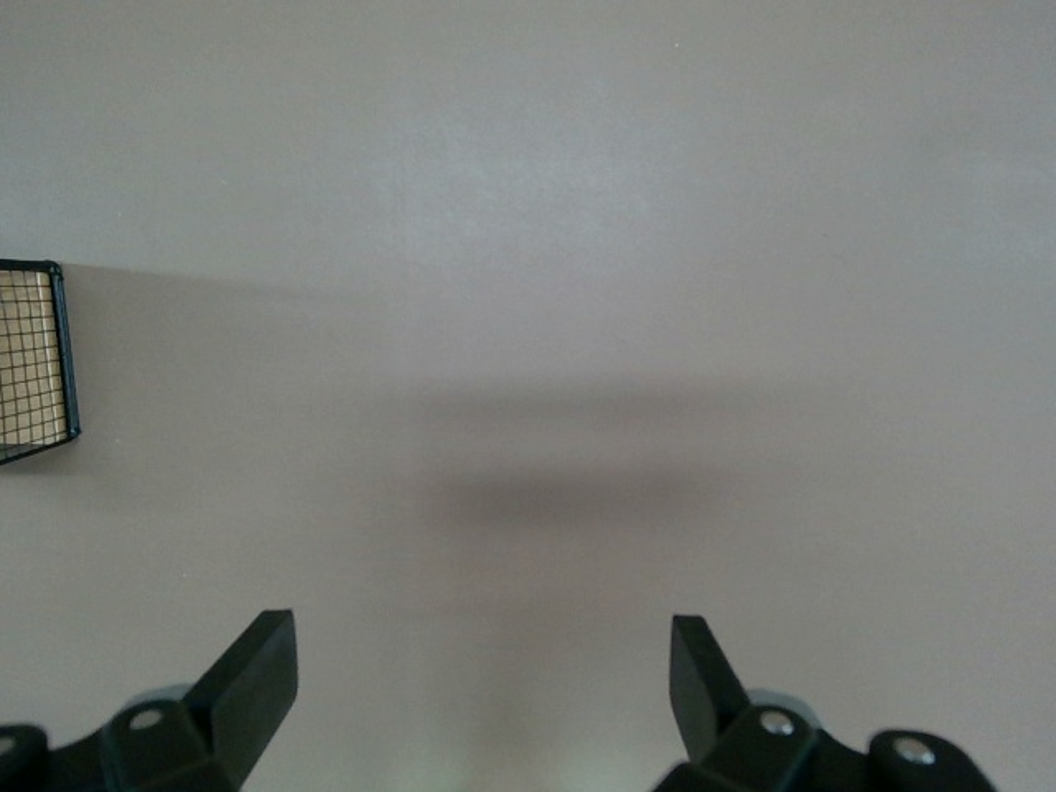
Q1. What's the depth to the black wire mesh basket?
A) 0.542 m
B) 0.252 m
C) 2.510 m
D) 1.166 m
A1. A) 0.542 m

